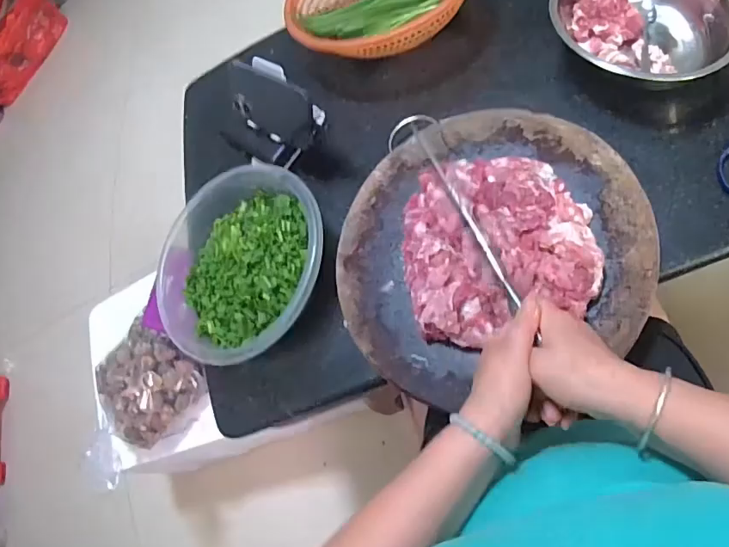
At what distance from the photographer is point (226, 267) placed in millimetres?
619

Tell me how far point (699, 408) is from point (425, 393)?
26.9 cm

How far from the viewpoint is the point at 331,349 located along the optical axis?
605 millimetres

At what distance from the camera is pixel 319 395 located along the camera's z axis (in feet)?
1.975

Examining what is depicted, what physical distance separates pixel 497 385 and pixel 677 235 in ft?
0.964

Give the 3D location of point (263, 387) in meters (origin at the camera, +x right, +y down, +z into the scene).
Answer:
(-0.125, 0.132, 0.623)

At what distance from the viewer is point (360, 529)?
33.3 cm

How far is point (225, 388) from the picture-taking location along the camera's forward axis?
64.4 centimetres

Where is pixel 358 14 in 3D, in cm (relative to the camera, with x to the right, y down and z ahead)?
(-2.5, -36.8, 69.3)

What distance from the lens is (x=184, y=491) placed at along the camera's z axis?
1.220m

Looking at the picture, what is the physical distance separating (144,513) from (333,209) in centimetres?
113.7

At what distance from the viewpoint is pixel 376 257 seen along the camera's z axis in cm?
56.3

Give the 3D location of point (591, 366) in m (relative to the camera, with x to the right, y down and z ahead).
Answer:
(0.158, 0.064, 0.341)

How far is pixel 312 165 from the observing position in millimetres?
707

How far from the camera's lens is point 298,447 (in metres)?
1.104
